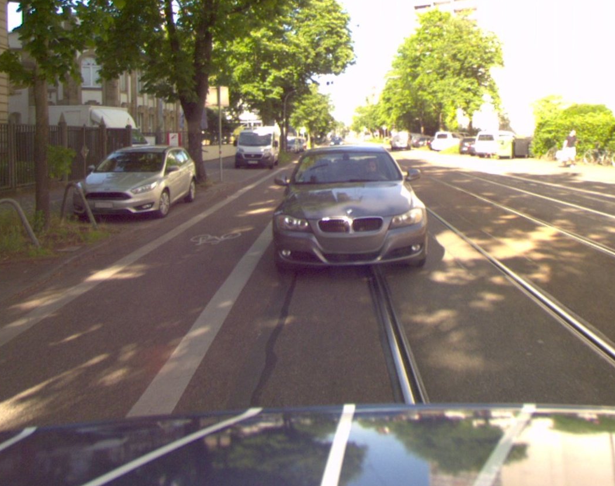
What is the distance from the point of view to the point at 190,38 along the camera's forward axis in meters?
17.9

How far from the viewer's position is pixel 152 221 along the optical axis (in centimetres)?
1111

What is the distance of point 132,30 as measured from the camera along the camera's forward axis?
1430cm

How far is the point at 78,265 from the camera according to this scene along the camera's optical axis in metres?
7.76

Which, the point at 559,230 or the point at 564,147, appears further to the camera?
the point at 564,147

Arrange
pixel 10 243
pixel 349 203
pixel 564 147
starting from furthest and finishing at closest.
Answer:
pixel 564 147
pixel 10 243
pixel 349 203

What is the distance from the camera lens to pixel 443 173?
68.7ft

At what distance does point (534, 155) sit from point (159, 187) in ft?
79.6

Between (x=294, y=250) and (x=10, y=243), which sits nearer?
(x=294, y=250)

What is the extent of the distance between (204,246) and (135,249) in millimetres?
1161

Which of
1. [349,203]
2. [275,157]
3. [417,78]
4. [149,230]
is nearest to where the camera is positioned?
[349,203]

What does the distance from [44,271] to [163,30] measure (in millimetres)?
13312

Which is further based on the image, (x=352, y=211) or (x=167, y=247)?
(x=167, y=247)

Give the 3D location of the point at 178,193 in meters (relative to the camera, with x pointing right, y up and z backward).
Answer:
(-2.92, 1.21, -12.52)

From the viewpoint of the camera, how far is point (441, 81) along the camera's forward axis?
149ft

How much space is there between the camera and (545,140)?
27.8 metres

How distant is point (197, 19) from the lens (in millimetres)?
14948

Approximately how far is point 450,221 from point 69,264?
6389mm

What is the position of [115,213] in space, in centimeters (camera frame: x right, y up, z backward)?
(-364, 65, -1069)

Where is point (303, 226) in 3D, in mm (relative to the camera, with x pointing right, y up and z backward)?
(-20, 214, -5846)

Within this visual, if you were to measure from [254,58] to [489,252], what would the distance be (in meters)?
34.8

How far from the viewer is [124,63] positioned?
15.5m

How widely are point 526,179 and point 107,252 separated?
1475 cm
